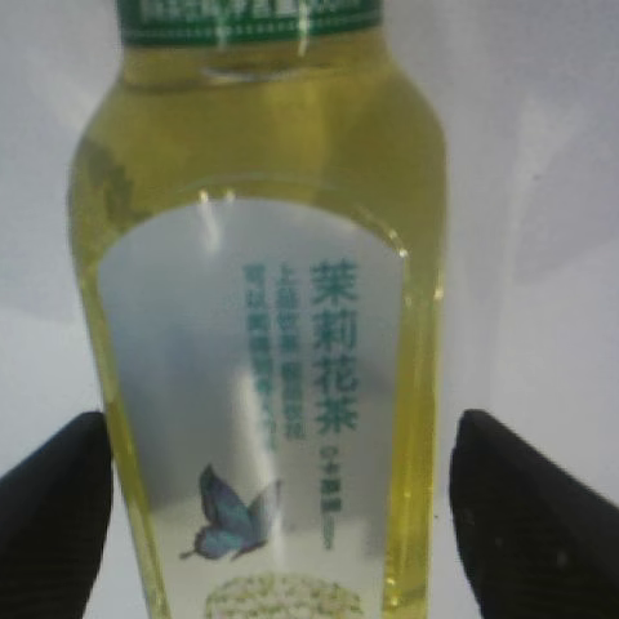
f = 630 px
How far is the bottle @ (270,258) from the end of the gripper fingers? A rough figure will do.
5cm.
